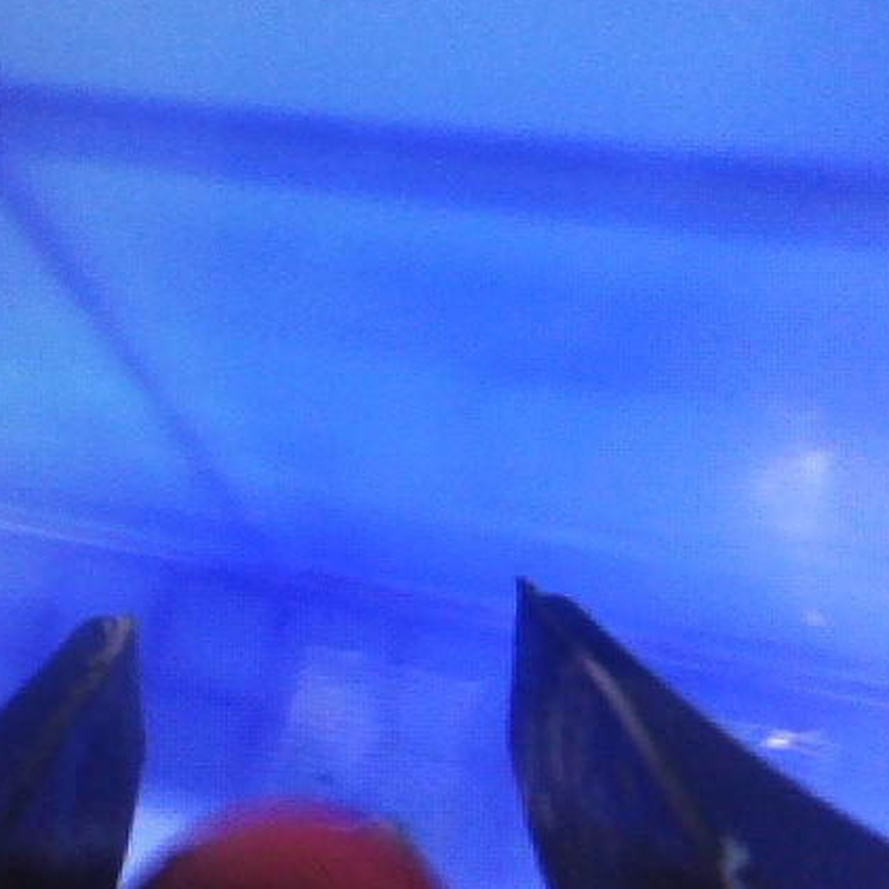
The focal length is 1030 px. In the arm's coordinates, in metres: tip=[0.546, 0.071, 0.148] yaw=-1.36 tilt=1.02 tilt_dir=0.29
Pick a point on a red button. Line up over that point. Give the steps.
Red button: at (287, 871)
Going straight down, the gripper lands at: (377, 818)
Offset right in the picture ≈ -0.005 m
Offset up in the picture ≈ -0.018 m
Picture right, in the arm's axes = (cos(yaw), sin(yaw)) = (cos(-1.36), sin(-1.36)) = (0.209, -0.978)
Picture up, in the arm's axes = (-sin(yaw), cos(yaw)) = (0.978, 0.209)
Move = offset right × picture right + offset up × picture up = -0.005 × (0.209, -0.978) + (-0.018) × (0.978, 0.209) = (-0.019, 0.001) m
Goal = tip + move = (0.546, 0.071) + (-0.019, 0.001) = (0.527, 0.072) m
Distance to move = √((-0.019)² + 0.001²) = 0.019 m
Lined up before moving (within 0.02 m)? 0.019 < 0.02, so yes
